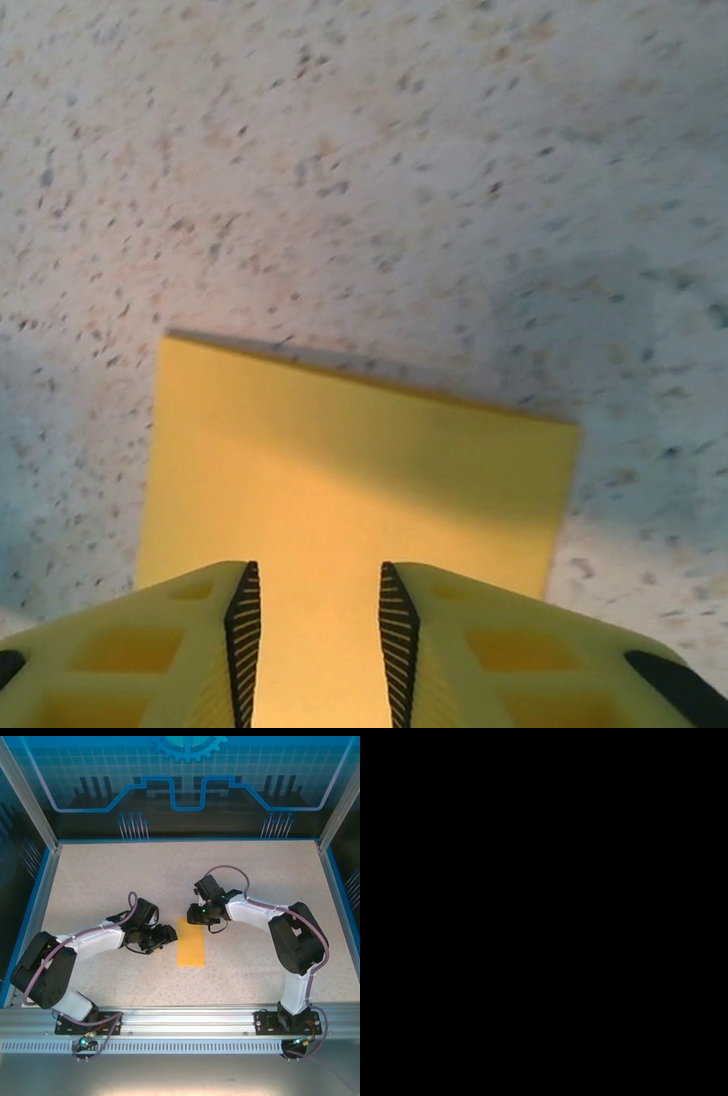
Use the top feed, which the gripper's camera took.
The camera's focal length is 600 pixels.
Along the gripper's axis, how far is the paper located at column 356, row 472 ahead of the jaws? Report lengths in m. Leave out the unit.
0.038
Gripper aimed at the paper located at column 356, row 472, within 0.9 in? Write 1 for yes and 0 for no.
1
